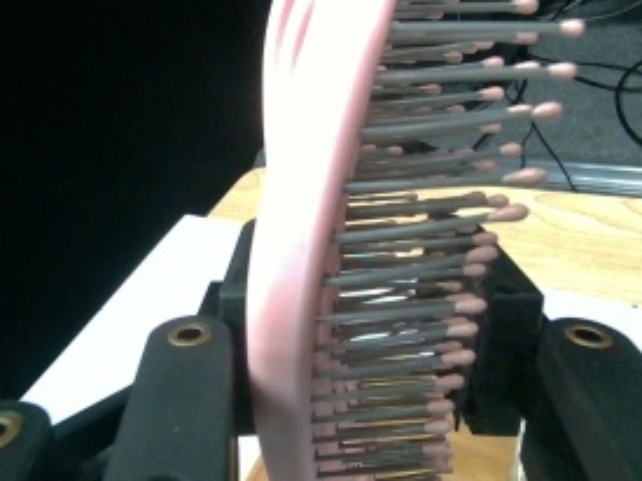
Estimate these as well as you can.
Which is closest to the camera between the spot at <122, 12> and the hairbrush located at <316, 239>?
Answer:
Looks like the hairbrush located at <316, 239>.
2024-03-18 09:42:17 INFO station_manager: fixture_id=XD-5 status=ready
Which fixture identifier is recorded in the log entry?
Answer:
XD-5
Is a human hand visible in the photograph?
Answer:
No, none is visible.
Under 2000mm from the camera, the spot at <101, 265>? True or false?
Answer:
true
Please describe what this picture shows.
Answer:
A pink hairbrush with grey, pink-tipped bristles is positioned between the black jaws of a gripper, above a wooden surface with white areas on it, while dark cables lie on the grey floor in the background.
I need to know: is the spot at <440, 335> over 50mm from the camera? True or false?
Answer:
true
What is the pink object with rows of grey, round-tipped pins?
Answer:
A hairbrush.
